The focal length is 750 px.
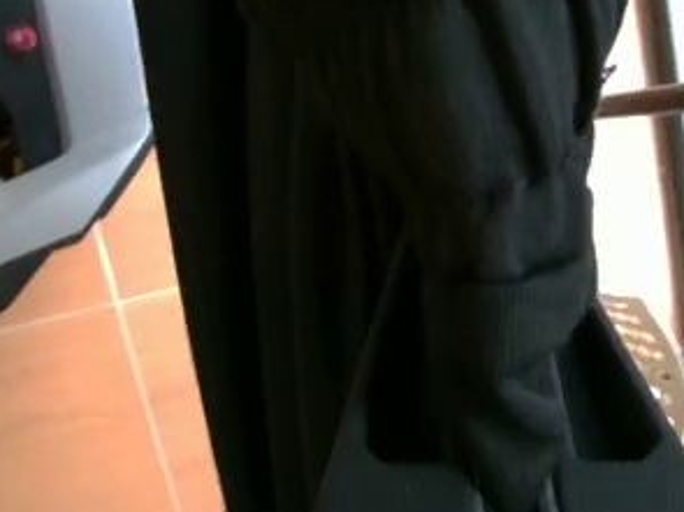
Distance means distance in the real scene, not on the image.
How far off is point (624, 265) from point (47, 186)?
89.7cm

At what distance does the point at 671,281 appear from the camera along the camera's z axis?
126.1 centimetres

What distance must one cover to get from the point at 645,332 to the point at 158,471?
0.76 m

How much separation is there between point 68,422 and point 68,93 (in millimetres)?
513

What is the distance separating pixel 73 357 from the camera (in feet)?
3.68

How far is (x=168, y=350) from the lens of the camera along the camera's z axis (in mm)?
1158

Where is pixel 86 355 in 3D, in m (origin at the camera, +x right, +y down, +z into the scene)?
(-0.366, 0.145, 1.126)

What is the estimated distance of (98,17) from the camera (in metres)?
0.87

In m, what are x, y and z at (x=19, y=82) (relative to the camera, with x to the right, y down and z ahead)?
(-0.354, -0.193, 0.868)

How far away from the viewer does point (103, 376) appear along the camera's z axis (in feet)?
3.73

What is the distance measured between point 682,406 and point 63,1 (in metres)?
0.94

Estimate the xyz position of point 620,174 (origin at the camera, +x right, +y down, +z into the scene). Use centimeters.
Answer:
(46.9, -13.6, 122.1)

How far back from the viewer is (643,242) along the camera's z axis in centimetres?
123.9

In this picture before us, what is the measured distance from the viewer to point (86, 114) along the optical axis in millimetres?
877

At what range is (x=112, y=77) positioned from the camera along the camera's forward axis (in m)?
0.88

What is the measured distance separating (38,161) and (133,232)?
0.824ft

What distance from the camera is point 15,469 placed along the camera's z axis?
3.707ft
